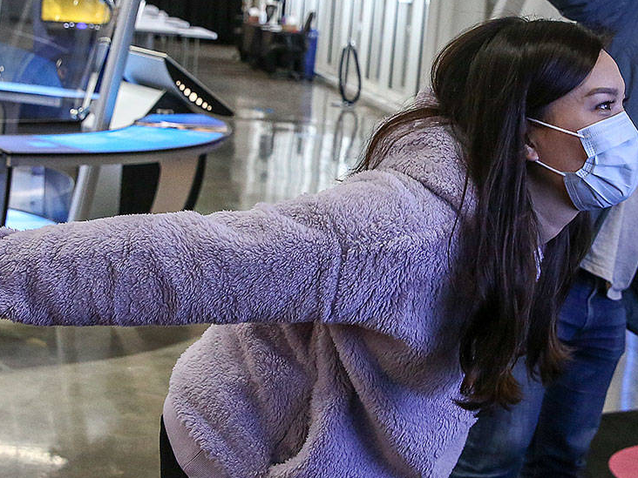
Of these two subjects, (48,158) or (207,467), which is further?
(48,158)

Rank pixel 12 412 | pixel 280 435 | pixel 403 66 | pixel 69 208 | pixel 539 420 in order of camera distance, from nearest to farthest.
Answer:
pixel 280 435 → pixel 539 420 → pixel 12 412 → pixel 69 208 → pixel 403 66

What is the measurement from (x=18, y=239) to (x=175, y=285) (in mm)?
164

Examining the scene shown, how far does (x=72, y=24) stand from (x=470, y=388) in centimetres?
443

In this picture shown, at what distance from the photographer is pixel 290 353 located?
1325 millimetres

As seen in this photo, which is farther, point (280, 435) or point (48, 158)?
point (48, 158)

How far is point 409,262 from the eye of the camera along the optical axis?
1162mm

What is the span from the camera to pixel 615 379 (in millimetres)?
4415

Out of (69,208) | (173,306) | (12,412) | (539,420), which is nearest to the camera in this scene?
(173,306)

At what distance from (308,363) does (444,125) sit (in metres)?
0.33

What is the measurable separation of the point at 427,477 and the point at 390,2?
12.8m

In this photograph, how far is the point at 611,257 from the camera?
84.0 inches

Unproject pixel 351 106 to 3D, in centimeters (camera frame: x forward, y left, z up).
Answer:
(1383, -42, 168)

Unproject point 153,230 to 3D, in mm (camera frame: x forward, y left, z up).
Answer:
(1104, 165, 9)

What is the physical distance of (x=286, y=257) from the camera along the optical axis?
1.11 m

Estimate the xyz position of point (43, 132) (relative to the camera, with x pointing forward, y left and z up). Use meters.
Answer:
(5.09, 1.27, 0.49)

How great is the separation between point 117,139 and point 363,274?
12.3 feet

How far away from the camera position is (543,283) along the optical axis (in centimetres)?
145

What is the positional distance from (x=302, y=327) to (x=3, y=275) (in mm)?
383

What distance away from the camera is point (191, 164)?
545cm

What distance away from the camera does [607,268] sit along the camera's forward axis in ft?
7.00

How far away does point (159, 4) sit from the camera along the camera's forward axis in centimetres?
2440

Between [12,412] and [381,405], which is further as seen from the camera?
[12,412]
